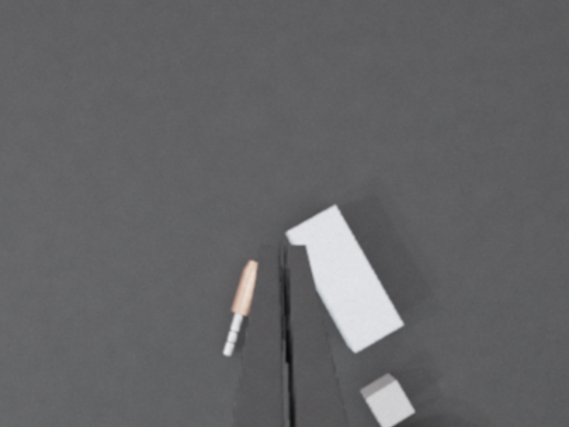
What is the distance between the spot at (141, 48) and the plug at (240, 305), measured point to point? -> About 20.1 centimeters.
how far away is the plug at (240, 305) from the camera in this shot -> Roughly 39.9 centimeters.
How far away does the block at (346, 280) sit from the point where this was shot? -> The camera is 38.5 centimeters from the block at (346, 280).
